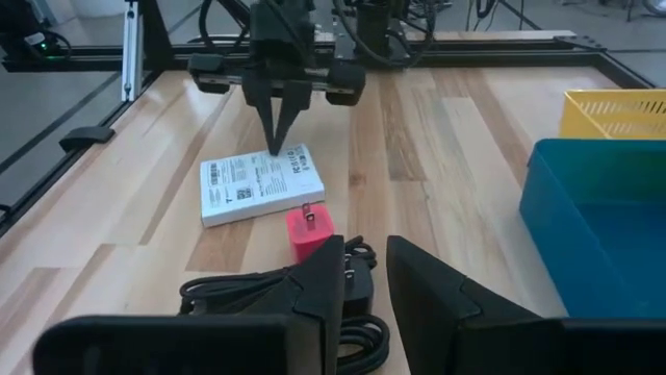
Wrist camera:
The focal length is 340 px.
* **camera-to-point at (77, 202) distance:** 13 inches
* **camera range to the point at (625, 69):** 20 inches
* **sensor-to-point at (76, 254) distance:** 11 inches
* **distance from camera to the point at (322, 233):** 10 inches
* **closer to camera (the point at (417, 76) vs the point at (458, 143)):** The point at (458, 143)
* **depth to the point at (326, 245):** 4 inches
